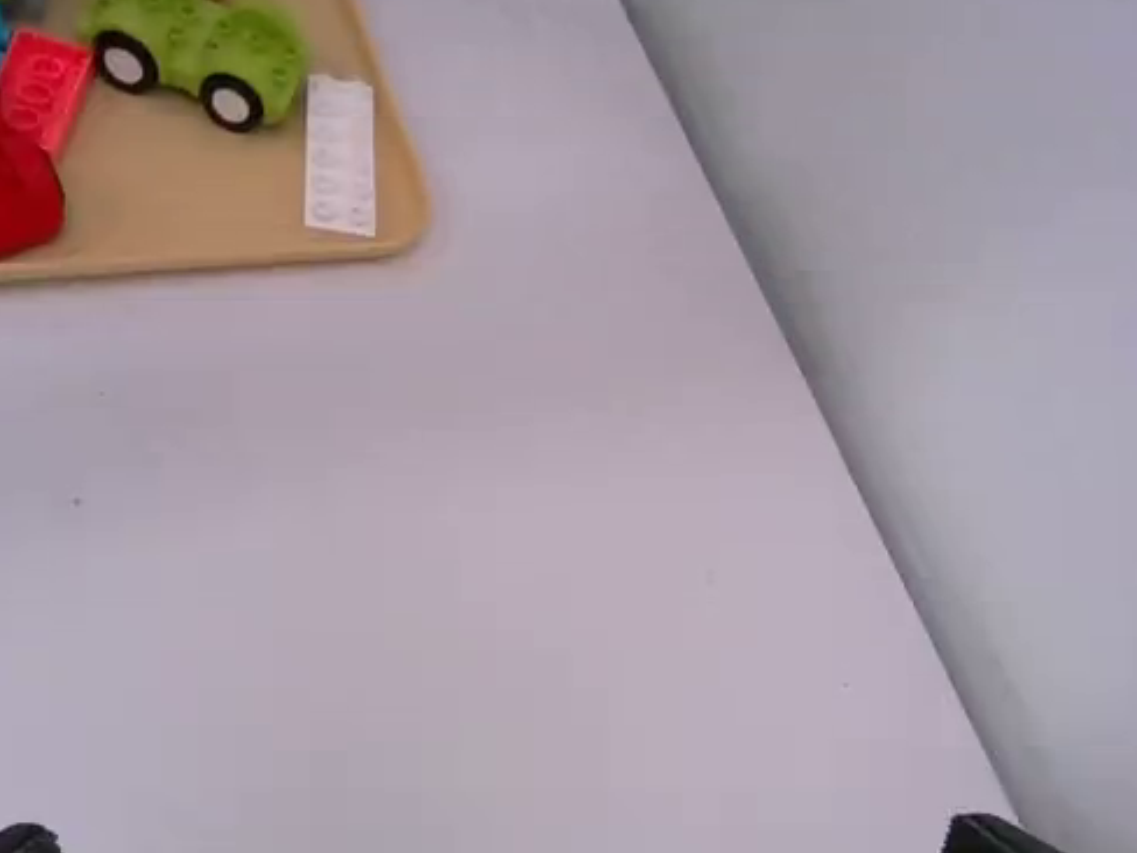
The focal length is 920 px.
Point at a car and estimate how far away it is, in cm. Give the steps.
Pixel: (157, 36)
Endpoints: (90, 5), (301, 84)
Size in pixels = sqrt((301 - 90)^2 + (84 - 5)^2) = 225 px
True size: about 9.5 cm
Distance = focal length * true size / size in pixels = 920 * 9.5 / 225 = 38.8 cm
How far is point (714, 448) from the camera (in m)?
0.434
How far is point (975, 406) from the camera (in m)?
0.416
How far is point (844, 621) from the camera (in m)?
0.414
